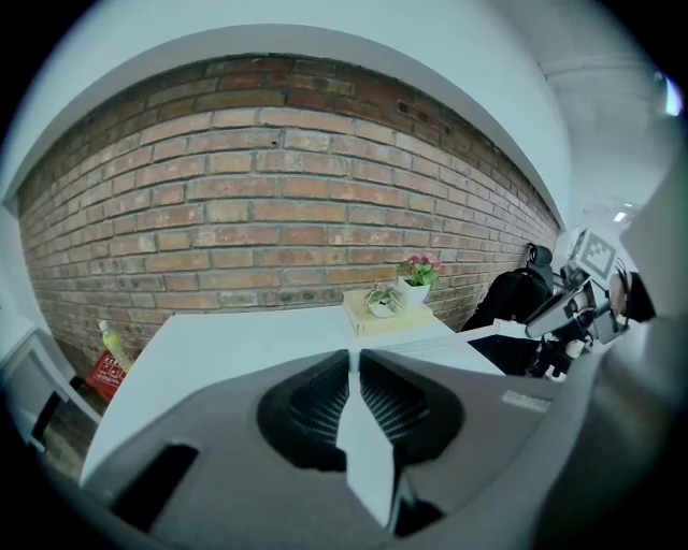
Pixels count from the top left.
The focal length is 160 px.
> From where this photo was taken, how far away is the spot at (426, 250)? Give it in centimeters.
approx. 54.2 centimeters
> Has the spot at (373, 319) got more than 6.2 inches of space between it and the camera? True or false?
true
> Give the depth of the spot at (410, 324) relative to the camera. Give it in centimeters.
approx. 40.6 centimeters
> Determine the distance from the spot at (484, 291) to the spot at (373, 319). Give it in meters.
approx. 0.857 meters
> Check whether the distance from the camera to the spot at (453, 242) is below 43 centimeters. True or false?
false
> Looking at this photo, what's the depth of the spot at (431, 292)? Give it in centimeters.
approx. 62.6 centimeters
